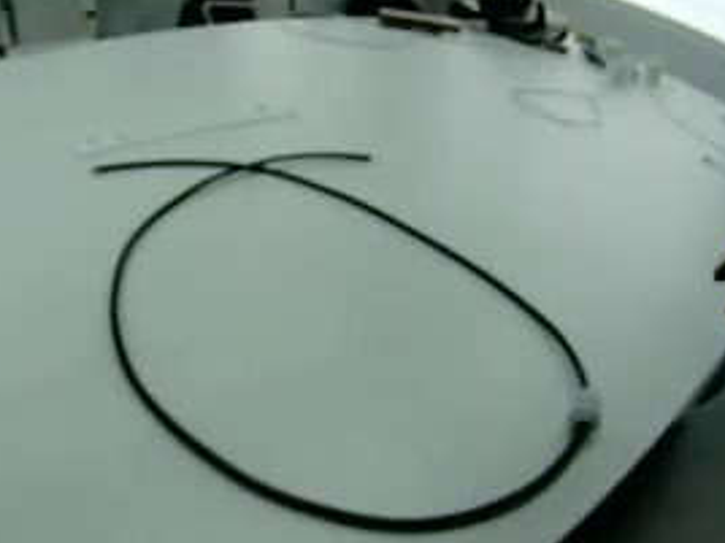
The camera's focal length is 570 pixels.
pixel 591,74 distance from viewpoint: 1.163 m.
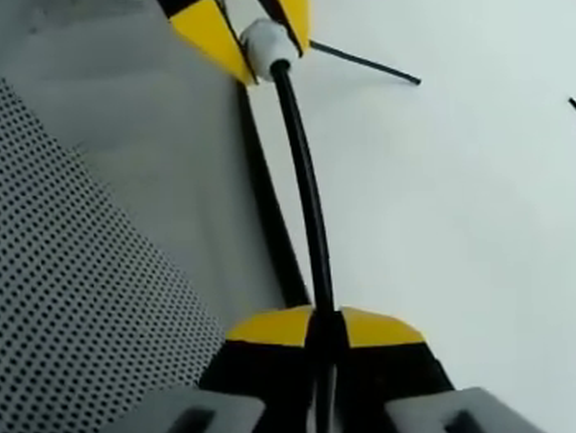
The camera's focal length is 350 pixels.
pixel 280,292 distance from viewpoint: 0.265 m.
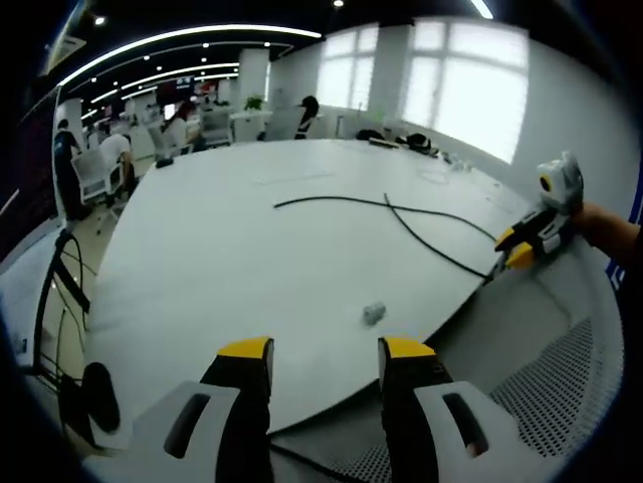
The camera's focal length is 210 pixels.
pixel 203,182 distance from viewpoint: 0.591 m.
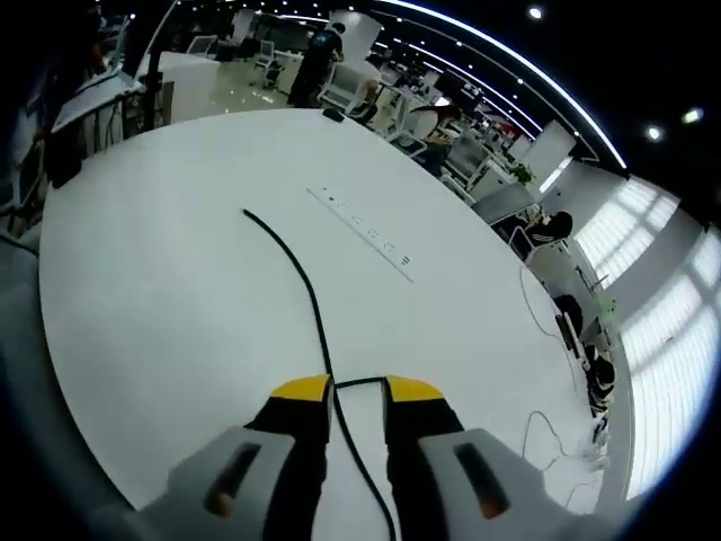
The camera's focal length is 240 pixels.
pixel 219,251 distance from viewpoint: 0.299 m.
